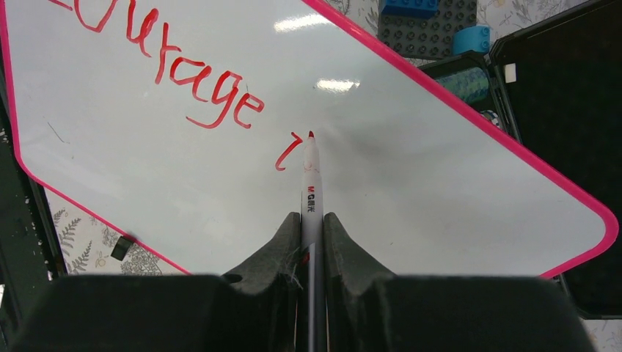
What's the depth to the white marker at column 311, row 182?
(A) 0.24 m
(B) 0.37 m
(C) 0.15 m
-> (C)
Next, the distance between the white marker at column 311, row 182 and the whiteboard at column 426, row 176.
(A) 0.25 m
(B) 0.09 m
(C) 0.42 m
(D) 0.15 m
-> (B)
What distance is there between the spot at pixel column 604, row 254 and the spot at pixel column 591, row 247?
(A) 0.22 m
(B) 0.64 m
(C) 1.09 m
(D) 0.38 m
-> (A)
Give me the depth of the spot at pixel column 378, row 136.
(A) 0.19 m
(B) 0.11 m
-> (A)
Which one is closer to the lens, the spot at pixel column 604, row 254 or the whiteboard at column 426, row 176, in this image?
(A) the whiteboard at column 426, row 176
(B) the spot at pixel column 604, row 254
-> (A)
